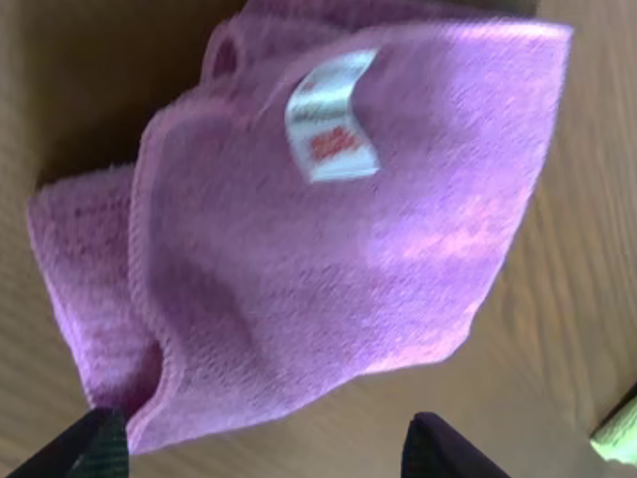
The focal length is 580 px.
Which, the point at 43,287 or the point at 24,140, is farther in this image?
the point at 43,287

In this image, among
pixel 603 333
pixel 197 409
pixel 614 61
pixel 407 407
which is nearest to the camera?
pixel 197 409

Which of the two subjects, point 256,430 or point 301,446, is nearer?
point 256,430

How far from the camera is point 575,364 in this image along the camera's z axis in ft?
1.329

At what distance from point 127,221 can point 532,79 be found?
4.88 inches

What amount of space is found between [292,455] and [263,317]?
0.445ft

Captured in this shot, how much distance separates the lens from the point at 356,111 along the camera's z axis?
151 mm

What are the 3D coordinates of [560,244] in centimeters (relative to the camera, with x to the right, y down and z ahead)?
(12.7, 0.3, 32.0)

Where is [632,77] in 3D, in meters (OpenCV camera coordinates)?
(0.146, -0.076, 0.285)

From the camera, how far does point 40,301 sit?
0.163 meters

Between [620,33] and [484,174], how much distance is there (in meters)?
0.130

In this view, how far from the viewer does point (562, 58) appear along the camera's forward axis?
181 millimetres

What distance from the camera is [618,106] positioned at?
0.289 meters

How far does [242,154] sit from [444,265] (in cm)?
9.2

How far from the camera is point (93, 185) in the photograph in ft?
0.420

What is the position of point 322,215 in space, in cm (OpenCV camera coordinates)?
(0.1, -0.6, 15.6)

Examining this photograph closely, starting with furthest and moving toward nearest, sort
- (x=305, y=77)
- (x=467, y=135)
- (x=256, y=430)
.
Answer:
(x=256, y=430)
(x=467, y=135)
(x=305, y=77)

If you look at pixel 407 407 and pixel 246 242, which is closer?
pixel 246 242

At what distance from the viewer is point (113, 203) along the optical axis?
12.7 cm

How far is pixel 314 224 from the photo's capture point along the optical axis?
156 mm

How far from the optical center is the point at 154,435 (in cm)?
15.1

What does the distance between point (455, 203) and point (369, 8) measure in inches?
2.54

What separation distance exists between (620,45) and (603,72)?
0.50 inches
